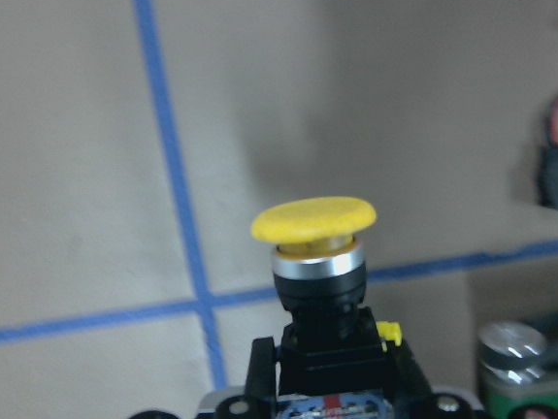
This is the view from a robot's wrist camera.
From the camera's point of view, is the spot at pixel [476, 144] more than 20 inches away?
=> Nope.
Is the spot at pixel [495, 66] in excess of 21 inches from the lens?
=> Nope.
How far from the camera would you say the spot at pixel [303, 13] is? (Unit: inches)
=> 9.6 inches.
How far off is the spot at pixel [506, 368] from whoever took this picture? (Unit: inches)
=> 8.6 inches.
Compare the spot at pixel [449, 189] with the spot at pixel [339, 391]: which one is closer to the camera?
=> The spot at pixel [339, 391].
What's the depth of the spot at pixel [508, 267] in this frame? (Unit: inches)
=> 10.8 inches.
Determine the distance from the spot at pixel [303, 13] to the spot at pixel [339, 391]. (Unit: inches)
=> 7.7 inches.
